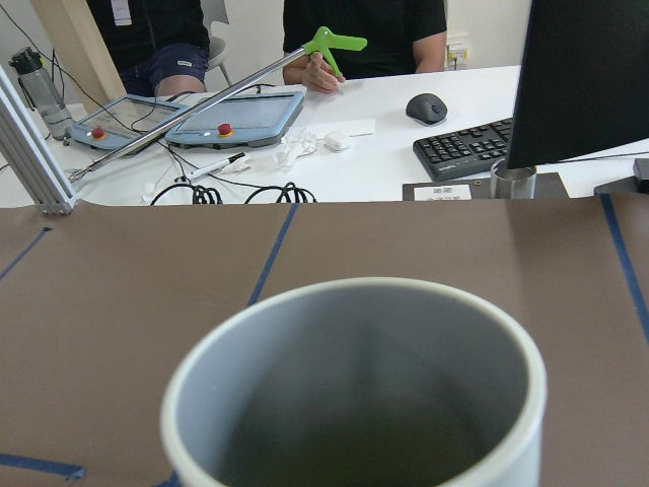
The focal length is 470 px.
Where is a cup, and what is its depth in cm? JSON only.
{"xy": [363, 380], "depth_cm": 12.5}
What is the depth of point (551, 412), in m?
0.39
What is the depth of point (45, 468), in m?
0.43
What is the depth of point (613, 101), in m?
0.56
